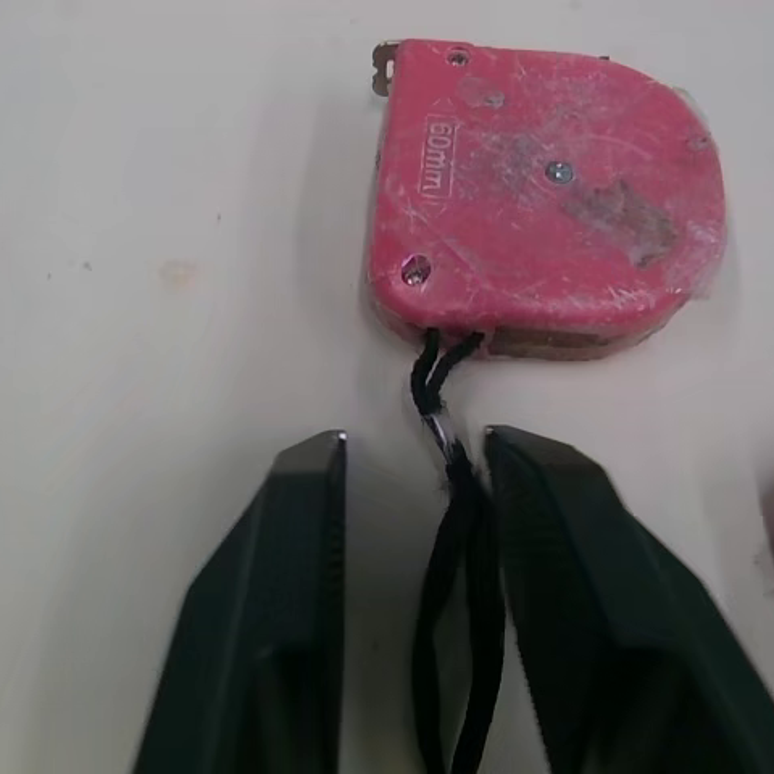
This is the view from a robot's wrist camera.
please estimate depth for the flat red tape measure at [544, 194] 10.5 cm
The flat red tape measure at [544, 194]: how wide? 5.9 cm
